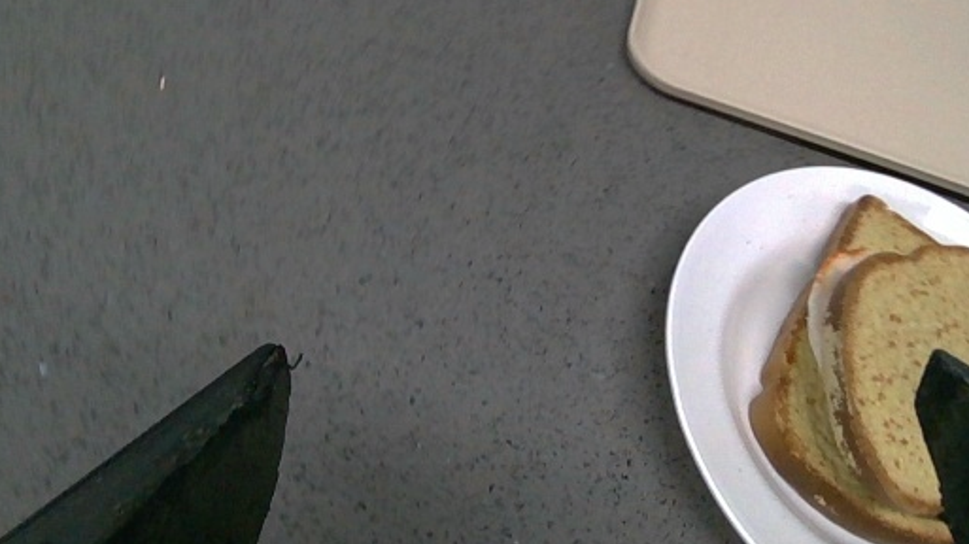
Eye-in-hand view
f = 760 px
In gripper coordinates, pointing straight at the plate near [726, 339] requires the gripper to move down.
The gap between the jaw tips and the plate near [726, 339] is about 24 cm.
